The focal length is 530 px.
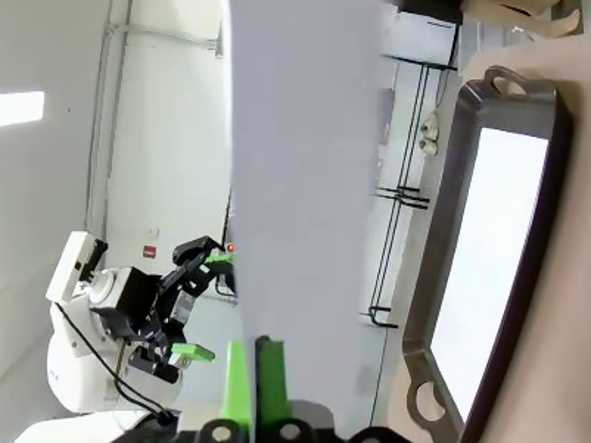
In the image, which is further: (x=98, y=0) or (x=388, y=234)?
(x=388, y=234)

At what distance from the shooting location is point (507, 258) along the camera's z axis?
19.84 inches

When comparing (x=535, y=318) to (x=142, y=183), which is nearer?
(x=535, y=318)

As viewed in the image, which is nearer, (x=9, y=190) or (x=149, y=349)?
(x=149, y=349)

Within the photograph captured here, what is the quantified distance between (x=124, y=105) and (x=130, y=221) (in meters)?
1.043

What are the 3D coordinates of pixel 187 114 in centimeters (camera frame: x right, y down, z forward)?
(-90.1, -90.8, 436.1)

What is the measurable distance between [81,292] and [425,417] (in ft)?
1.388

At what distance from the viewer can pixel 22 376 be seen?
3.337 meters

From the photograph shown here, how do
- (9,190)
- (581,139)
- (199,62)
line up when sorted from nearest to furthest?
(581,139) → (9,190) → (199,62)

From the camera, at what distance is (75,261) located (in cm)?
51.5

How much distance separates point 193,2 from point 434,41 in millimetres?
1991

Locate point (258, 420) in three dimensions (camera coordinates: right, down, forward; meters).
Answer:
(-0.008, 0.043, 0.110)

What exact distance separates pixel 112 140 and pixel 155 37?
0.975 m

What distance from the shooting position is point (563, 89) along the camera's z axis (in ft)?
1.437

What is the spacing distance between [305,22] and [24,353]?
3860 mm

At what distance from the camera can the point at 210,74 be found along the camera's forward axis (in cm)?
427.6

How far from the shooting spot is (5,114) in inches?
105.28

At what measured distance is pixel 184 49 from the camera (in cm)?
422.5

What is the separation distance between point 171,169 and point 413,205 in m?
2.058

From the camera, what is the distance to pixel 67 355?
1.841 ft

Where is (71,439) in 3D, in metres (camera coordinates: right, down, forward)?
(-0.333, 0.333, 0.708)

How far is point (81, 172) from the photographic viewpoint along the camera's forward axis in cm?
393.3

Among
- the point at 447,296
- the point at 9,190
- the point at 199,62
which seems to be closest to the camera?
the point at 447,296
